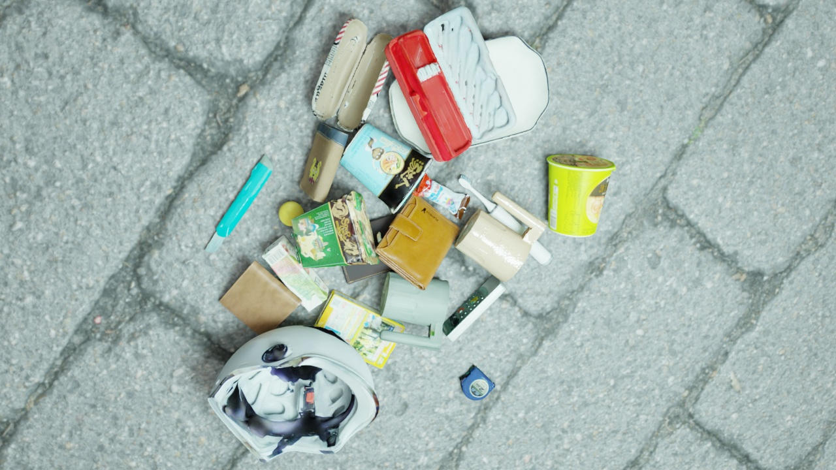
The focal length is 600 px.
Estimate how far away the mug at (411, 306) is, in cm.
100.0
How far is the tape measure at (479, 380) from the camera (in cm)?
109.0
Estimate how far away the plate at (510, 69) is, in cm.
97.8
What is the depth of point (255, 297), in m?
0.96
